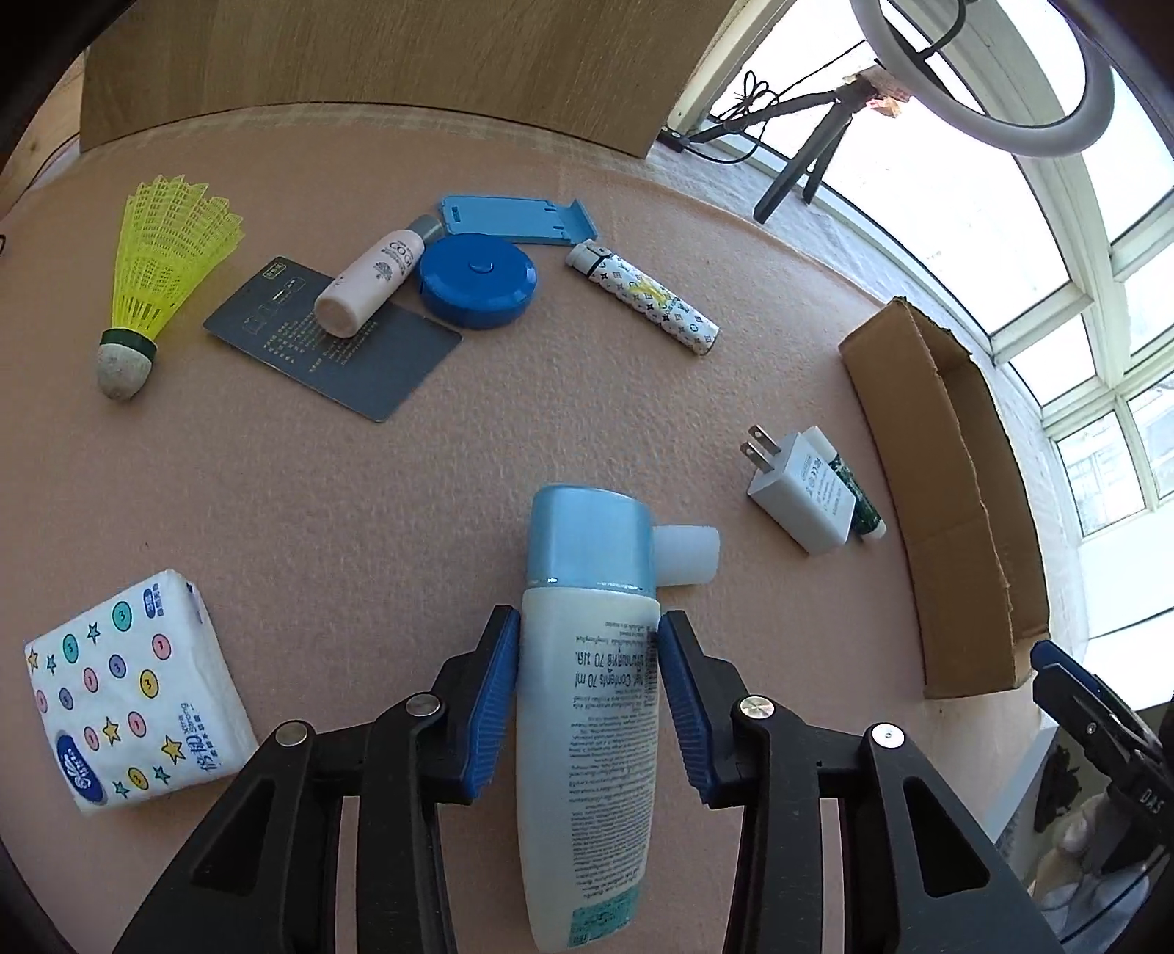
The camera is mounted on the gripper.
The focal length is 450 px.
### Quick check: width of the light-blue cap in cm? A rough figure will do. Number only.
4

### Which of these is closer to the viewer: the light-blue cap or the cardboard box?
light-blue cap

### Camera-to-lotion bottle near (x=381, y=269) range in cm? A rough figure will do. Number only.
14

